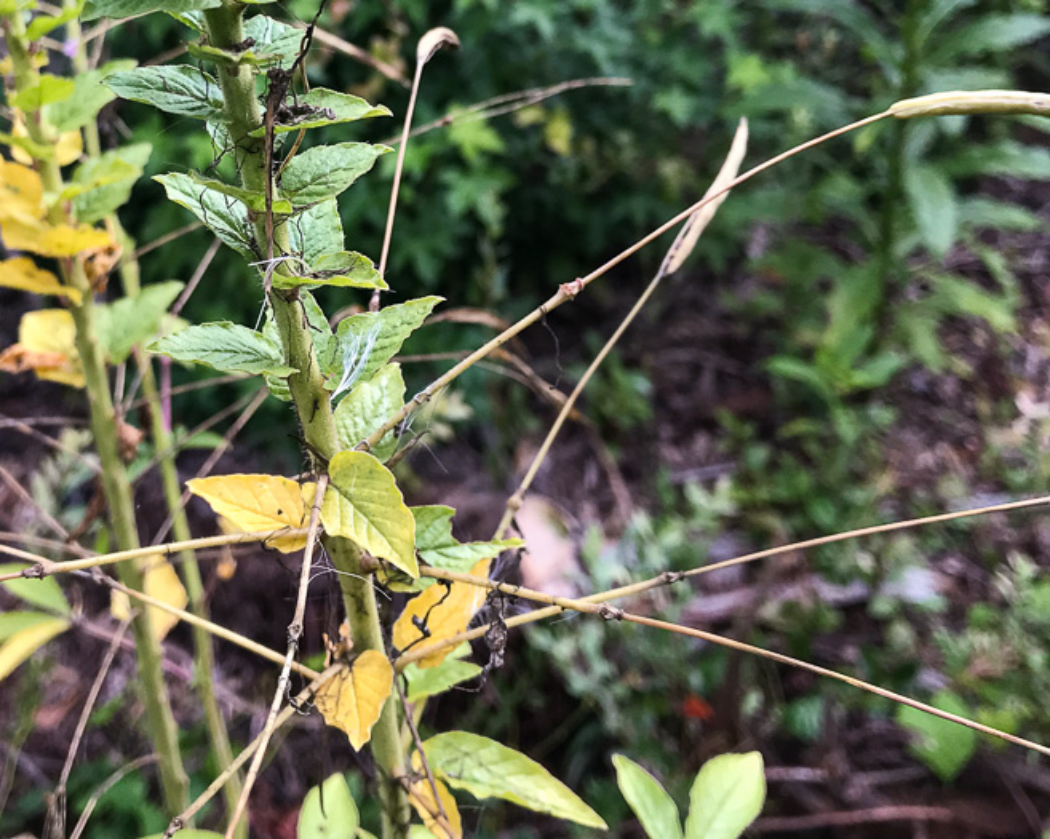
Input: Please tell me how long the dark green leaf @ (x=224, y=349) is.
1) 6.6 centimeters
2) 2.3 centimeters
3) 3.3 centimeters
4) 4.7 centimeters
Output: 3
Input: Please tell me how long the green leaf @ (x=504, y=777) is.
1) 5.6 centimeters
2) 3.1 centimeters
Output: 1
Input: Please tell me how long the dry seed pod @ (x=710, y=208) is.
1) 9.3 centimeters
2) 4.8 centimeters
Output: 2
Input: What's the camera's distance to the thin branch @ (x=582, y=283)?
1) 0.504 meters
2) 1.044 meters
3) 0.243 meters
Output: 3
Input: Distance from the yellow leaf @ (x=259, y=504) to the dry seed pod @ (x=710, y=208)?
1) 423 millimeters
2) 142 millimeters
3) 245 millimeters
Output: 2
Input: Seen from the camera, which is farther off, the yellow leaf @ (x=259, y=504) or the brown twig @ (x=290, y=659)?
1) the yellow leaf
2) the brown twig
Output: 1
